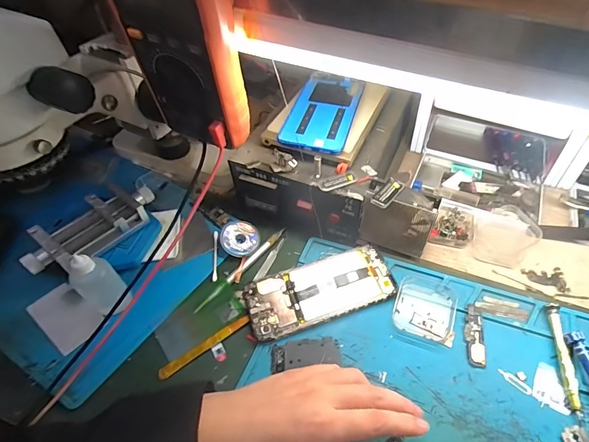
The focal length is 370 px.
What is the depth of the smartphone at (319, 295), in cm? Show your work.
Opposite edges: (248, 317), (388, 269)
True size across the view: about 16.6 cm
Size in pixels = sqrt((388 - 248)^2 + (317 - 269)^2) = 148 px
Depth = focal length * true size / size in pixels = 370 * 16.6 / 148 = 41.5 cm
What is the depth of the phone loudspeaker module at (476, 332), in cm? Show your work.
Opposite edges: (470, 304), (477, 367)
True size across the view: about 6.7 cm
Size in pixels = sqrt((477 - 470)^2 + (367 - 304)^2) = 63 px
Depth = focal length * true size / size in pixels = 370 * 6.7 / 63 = 39.3 cm
